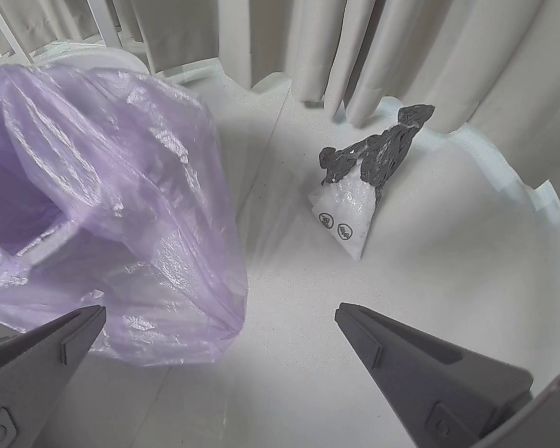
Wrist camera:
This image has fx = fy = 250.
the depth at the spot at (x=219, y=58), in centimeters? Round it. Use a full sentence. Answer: The camera is separated from the spot at (x=219, y=58) by 45 cm.
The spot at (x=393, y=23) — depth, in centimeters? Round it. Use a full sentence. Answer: In camera coordinates, the spot at (x=393, y=23) has a depth of 27 cm.
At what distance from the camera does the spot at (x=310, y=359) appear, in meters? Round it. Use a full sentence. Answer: The camera is separated from the spot at (x=310, y=359) by 0.31 m.
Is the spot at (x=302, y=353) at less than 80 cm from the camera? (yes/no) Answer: Yes
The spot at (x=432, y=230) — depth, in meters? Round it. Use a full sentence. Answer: The spot at (x=432, y=230) lies at roughly 0.41 m from the camera.
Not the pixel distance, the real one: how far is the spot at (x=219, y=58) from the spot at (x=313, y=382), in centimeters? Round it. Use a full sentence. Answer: Going straight from the spot at (x=219, y=58) to the spot at (x=313, y=382) covers 60 cm.
